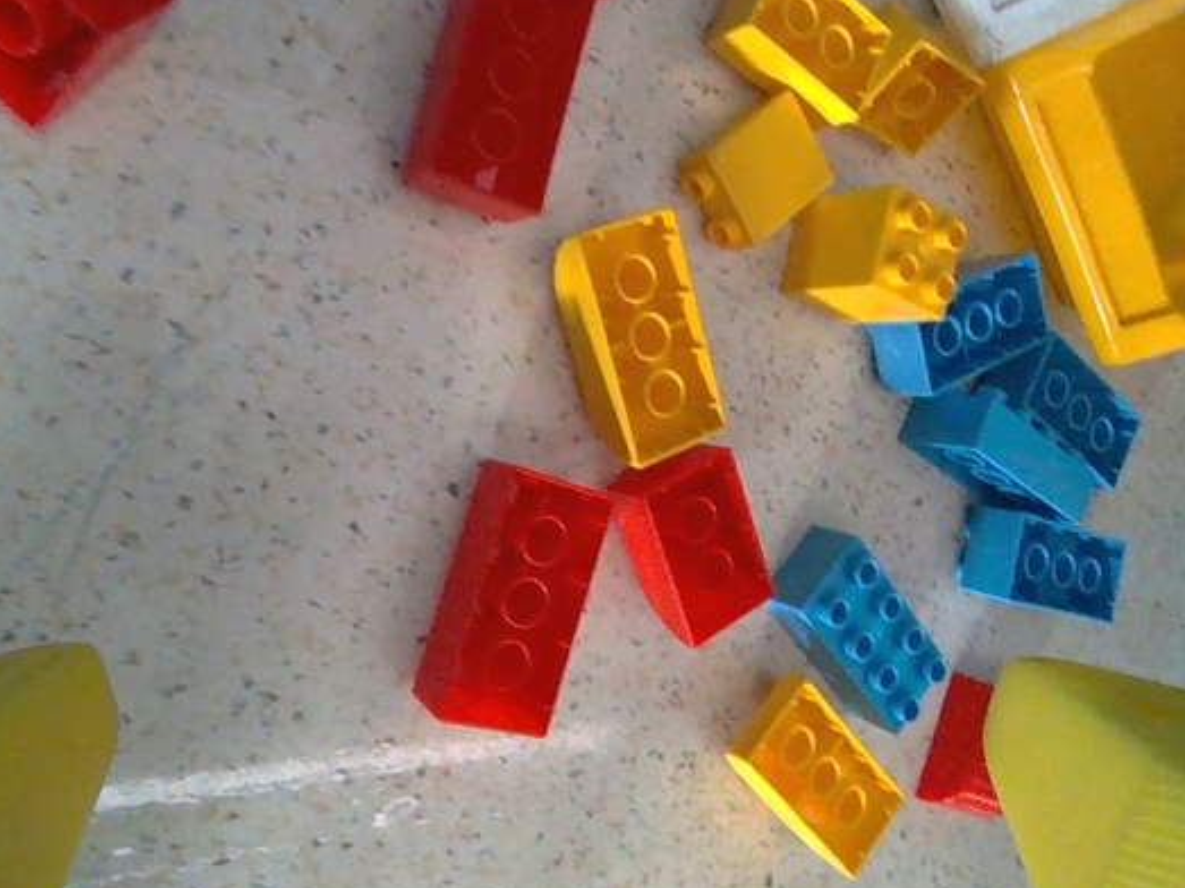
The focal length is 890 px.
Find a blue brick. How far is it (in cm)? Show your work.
Pixel: (839, 603)
Opposite edges: (796, 549), (918, 709)
Apparent span = √((918 - 796)² + (709 - 549)²) = 201 px
Actual span ≈ 6.5 cm
Distance from the camera = focal length × actual span / apparent span = 890 × 6.5 / 201 = 28.8 cm
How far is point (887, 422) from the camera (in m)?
0.305
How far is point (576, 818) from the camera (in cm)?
25.5
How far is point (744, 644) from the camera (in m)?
0.280
